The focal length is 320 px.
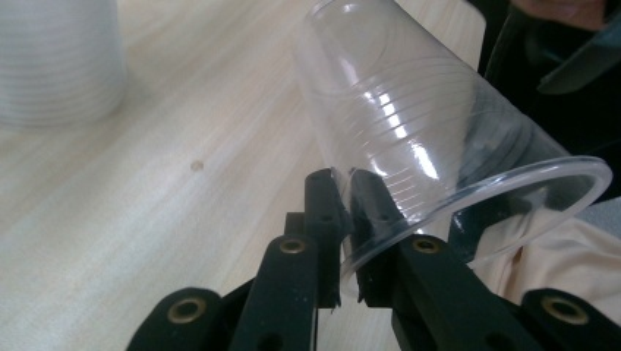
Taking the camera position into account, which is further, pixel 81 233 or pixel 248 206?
pixel 248 206

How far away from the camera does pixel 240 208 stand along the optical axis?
163 mm

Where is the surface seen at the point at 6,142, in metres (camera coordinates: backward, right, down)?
(-0.137, -0.132, -0.014)

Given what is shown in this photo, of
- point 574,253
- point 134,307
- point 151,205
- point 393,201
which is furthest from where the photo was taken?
point 574,253

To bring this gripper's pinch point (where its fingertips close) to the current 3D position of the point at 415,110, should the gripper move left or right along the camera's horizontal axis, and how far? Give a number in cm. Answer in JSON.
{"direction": "right", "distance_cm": 1.9}

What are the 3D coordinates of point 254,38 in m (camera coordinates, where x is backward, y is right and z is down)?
(-0.227, -0.041, -0.098)

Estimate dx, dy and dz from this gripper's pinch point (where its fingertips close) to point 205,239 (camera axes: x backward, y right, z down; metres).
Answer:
(-0.036, -0.059, 0.022)

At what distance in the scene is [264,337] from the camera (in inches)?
1.91

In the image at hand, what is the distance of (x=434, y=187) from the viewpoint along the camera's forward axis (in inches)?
3.00

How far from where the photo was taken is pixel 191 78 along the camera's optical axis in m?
0.19

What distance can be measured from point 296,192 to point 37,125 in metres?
0.12

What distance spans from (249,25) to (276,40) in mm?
22

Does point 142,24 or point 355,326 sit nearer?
point 355,326

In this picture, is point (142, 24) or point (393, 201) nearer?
point (393, 201)

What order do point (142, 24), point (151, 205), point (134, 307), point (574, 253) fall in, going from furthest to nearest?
point (574, 253)
point (142, 24)
point (151, 205)
point (134, 307)

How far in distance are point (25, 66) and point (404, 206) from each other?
14.4cm

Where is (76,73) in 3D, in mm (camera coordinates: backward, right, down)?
(-132, -98, -43)

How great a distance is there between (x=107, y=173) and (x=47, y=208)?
0.086 feet

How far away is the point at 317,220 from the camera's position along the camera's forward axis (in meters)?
0.08

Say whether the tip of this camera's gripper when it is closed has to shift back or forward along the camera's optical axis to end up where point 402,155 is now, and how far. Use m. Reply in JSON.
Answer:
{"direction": "back", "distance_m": 0.030}

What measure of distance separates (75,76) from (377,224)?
13.8 cm

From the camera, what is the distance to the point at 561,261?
230mm

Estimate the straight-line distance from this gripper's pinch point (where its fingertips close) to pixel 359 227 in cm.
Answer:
3.3

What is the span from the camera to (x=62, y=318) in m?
0.12

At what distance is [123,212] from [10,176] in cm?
4.6

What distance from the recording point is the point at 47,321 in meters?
0.12

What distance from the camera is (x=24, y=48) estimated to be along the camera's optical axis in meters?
0.11
